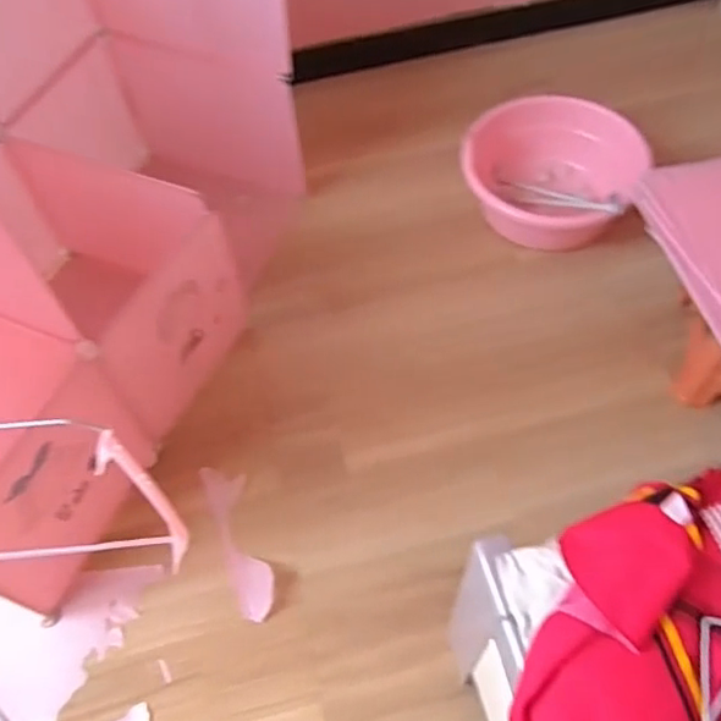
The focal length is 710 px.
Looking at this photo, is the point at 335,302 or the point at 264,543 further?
the point at 335,302

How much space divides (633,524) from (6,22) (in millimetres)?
1419

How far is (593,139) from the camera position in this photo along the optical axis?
171.2cm

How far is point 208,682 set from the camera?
120.5 cm

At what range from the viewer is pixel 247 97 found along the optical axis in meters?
1.660

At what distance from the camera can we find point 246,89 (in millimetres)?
1645

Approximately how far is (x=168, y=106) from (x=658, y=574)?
1545 mm

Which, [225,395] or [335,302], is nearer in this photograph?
[225,395]

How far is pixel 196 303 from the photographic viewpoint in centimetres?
137.0

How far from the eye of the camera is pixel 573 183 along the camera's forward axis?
69.80 inches

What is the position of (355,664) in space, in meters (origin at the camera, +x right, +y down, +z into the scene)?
(-0.009, 0.521, 1.220)

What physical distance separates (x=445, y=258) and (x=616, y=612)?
114.1cm

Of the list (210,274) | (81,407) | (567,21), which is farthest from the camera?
(567,21)

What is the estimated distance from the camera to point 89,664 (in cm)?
121.5

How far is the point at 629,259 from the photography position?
1.542m

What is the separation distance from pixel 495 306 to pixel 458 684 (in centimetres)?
85.3

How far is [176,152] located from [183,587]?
1.115 m

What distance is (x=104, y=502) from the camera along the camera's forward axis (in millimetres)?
1278

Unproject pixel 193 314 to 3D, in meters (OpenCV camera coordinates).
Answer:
(-0.323, -0.089, 1.377)

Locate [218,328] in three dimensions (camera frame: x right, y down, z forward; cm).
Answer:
(-30.4, -6.9, 151.9)

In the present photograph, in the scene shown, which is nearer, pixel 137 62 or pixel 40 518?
pixel 40 518

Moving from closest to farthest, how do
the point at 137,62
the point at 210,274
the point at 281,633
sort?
the point at 281,633 → the point at 210,274 → the point at 137,62

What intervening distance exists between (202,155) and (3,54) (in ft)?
1.754
